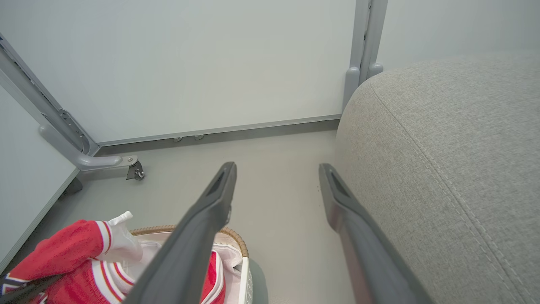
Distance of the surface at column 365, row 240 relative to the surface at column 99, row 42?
roughly 0.746 metres

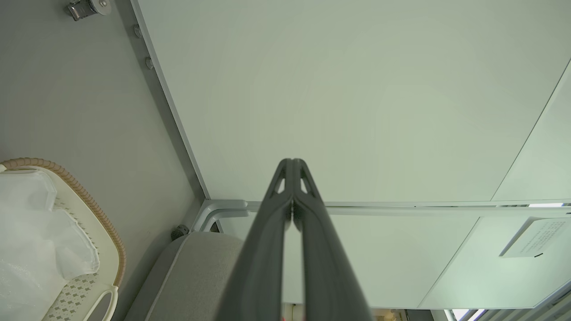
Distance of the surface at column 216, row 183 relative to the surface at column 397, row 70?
roughly 0.722 metres

